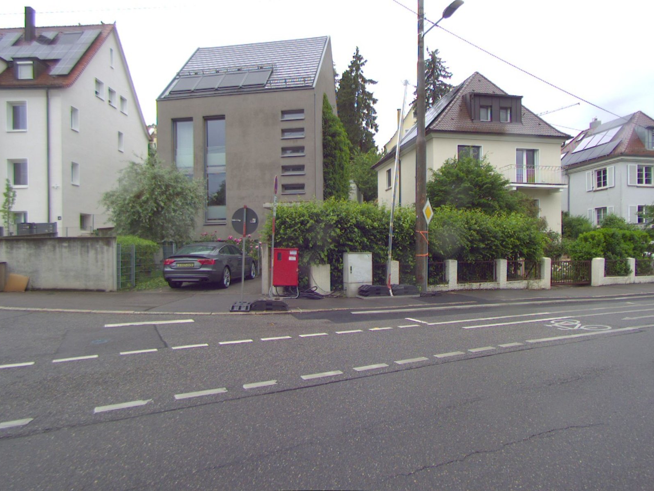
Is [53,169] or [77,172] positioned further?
[77,172]

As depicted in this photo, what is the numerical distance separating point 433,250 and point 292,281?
5378 millimetres

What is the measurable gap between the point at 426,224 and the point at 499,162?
14.3 m

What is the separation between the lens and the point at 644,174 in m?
33.6

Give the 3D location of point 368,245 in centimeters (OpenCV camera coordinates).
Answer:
(126, 0, 1209)

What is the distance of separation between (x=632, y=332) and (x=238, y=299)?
7.69 metres

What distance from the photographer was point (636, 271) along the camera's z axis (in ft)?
63.2

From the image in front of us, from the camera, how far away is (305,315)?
27.6 feet

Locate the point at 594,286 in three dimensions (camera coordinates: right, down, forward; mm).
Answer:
(10307, 1529, 15578)

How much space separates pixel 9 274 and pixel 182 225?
533cm

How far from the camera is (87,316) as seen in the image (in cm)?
746

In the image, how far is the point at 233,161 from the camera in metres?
18.9

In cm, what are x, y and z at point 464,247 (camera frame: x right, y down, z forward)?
(477, 7, 1394)

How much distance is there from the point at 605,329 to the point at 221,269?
972cm

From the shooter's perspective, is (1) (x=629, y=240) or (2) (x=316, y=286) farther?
(1) (x=629, y=240)

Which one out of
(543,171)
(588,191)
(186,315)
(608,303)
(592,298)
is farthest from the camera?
(588,191)

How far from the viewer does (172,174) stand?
15.3 metres

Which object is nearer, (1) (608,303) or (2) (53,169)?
(1) (608,303)

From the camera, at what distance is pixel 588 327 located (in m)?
7.86

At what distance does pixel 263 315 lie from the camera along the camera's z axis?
27.4 feet

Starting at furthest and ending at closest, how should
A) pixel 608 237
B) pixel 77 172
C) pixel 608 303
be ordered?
1. pixel 77 172
2. pixel 608 237
3. pixel 608 303

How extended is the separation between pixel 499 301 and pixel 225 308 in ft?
24.0

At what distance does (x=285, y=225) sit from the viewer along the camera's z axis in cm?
1145
